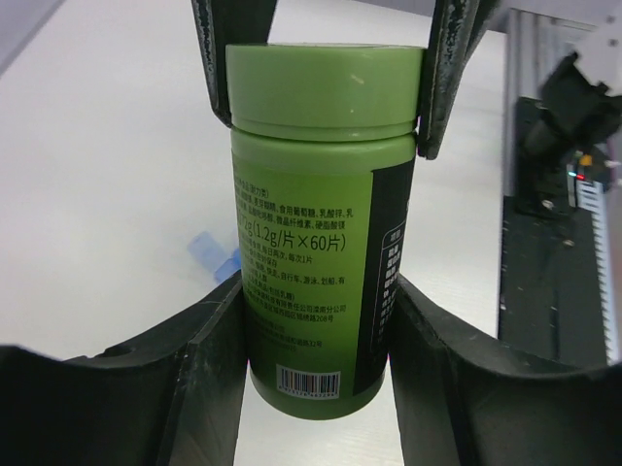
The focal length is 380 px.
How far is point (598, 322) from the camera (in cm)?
42.0
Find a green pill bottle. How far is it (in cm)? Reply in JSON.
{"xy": [323, 141], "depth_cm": 7.9}
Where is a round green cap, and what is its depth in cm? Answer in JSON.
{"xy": [307, 92], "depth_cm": 7.5}
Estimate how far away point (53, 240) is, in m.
0.429
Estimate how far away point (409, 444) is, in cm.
10.6
